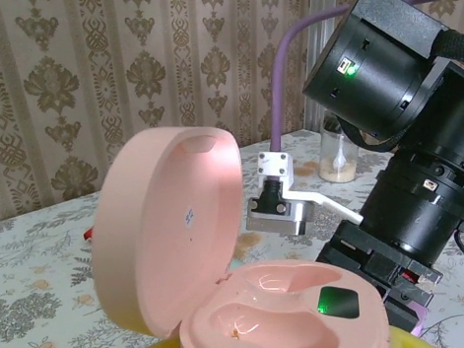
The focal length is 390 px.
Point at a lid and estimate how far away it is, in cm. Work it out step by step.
Location: (161, 236)
Edge pixels: (143, 333), (187, 127)
Size in the image = sqrt((187 - 143)^2 + (333 - 127)^2) = 211 px
Physical size: about 3.7 cm
Distance from the camera = focal length * physical size / size in the image = 390 * 3.7 / 211 = 6.8 cm
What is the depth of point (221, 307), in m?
0.076
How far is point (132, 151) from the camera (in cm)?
6.3
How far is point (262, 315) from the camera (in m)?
0.076
